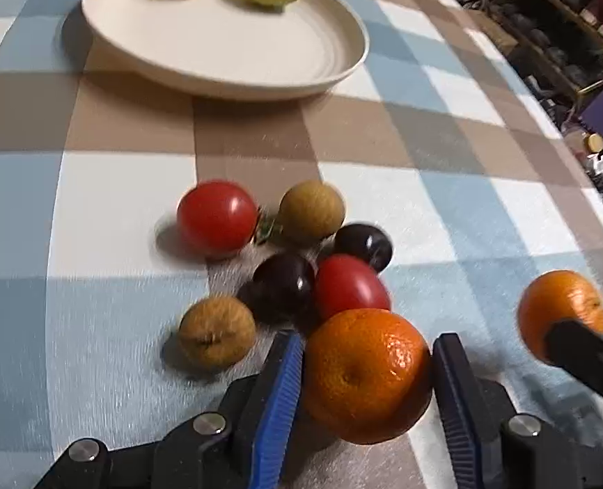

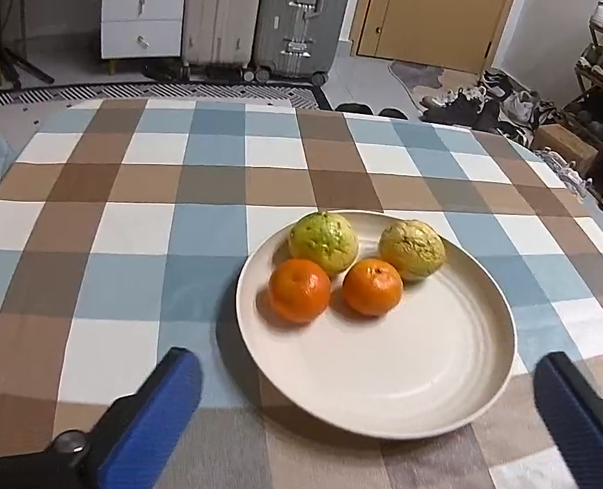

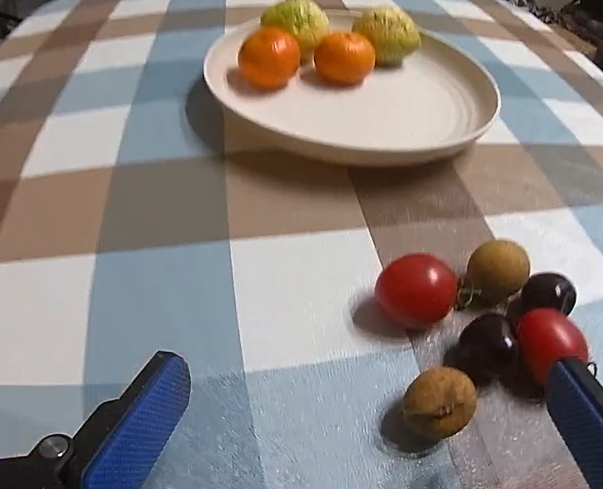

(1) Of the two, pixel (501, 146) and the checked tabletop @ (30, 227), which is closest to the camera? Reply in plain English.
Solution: The checked tabletop @ (30, 227), I think.
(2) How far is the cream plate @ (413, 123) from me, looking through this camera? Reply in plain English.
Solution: Close to 0.262 metres.
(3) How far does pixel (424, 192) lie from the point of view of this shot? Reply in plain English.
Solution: About 0.224 metres from the camera.
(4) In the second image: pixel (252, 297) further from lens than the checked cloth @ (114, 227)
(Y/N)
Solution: N
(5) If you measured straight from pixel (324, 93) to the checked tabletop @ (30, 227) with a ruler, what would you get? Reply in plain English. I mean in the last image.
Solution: Close to 0.202 metres.
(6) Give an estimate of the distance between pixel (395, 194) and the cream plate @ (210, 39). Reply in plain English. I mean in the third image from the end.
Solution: It's about 0.156 metres.
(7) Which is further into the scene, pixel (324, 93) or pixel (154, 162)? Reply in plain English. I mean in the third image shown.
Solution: Pixel (324, 93) is further away.
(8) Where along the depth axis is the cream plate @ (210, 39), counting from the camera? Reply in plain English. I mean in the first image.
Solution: I'd say 0.253 metres.
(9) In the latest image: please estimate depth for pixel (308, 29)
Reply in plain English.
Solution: Maybe 0.278 metres.
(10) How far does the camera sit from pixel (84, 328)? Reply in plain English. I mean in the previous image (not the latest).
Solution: It's 0.265 metres away.
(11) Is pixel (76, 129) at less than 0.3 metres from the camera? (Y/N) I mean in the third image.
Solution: Y
